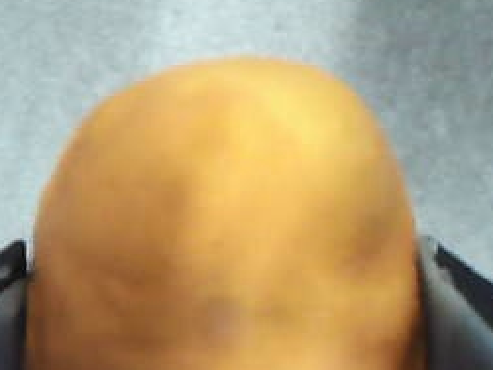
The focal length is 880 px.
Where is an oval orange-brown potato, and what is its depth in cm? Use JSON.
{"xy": [222, 327], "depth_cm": 9.7}
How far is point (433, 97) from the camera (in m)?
0.261
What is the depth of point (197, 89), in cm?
11.3
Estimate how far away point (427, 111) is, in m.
0.261
